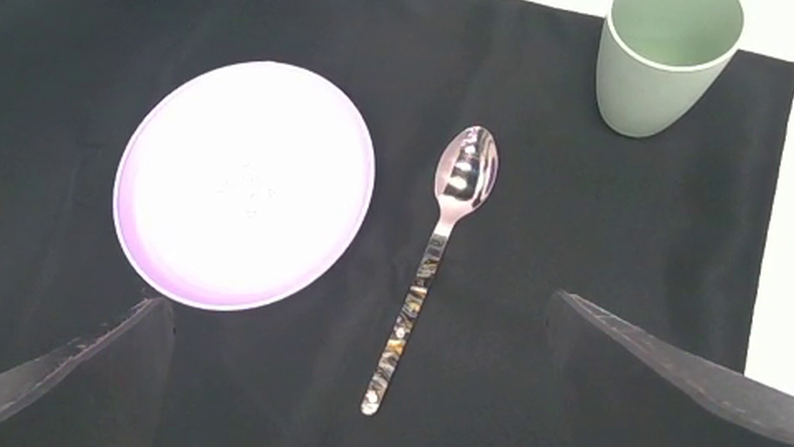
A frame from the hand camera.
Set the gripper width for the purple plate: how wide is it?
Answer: About 7.8in
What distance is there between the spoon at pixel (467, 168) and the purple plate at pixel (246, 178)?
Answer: About 6.6in
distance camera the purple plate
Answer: About 19.5in
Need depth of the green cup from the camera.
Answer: About 16.5in
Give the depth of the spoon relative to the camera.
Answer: About 17.8in
